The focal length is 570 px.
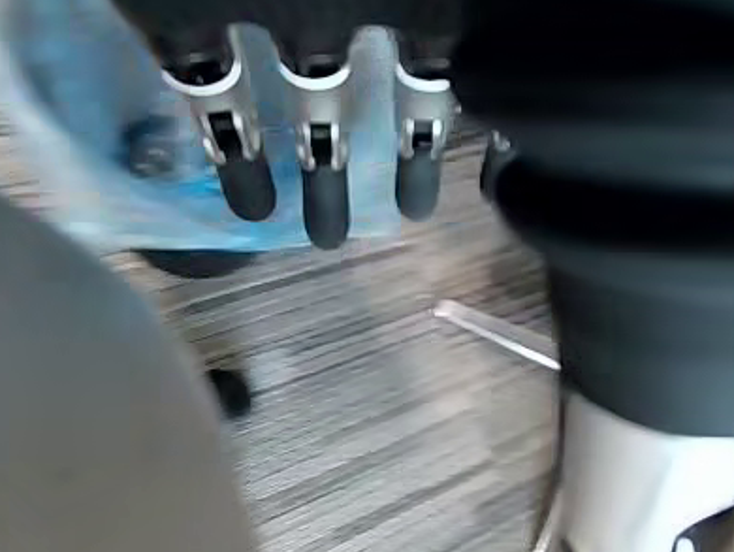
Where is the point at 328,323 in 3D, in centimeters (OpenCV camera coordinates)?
(-4.2, 5.2, 63.2)

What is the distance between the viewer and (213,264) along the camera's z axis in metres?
0.573

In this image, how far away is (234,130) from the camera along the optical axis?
14.5 centimetres

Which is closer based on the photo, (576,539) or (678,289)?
(678,289)

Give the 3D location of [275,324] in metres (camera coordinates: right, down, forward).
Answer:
(-0.097, 0.053, 0.610)

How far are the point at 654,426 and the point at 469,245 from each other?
669 mm

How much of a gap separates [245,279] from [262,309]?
0.120ft

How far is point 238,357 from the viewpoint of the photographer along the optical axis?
588mm

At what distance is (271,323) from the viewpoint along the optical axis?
609 mm

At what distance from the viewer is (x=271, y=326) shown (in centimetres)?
60.8

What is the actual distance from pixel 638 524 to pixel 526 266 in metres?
0.698

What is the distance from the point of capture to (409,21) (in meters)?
0.076

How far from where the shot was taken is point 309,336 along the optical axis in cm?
62.1

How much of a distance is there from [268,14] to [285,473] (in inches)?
21.87

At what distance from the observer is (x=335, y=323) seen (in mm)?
636

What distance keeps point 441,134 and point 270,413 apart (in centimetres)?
49.3

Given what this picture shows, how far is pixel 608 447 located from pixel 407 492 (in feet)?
1.950

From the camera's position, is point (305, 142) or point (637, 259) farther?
point (305, 142)

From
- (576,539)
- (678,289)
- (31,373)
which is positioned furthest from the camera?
(31,373)

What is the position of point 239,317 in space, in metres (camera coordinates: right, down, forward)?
(-0.132, 0.044, 0.598)

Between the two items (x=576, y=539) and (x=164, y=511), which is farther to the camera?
(x=164, y=511)

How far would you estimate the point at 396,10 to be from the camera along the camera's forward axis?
0.246ft

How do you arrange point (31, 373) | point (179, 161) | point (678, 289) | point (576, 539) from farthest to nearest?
point (179, 161), point (31, 373), point (576, 539), point (678, 289)
